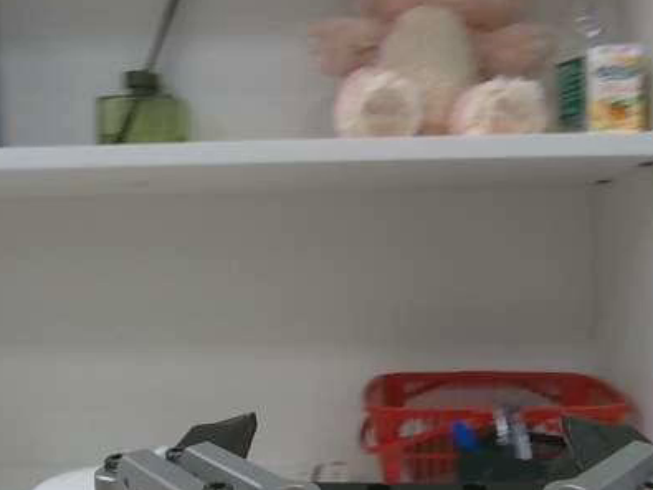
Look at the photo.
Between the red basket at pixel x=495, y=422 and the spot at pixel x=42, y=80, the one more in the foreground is the red basket at pixel x=495, y=422.
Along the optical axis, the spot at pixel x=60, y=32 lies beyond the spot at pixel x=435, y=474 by 0.228 m.
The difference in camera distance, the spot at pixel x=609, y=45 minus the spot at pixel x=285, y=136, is -0.193 m.
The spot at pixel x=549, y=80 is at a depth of 0.621 m.
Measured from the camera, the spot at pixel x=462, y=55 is 0.615 m away.
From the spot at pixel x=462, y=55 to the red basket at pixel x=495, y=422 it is 0.341 m.
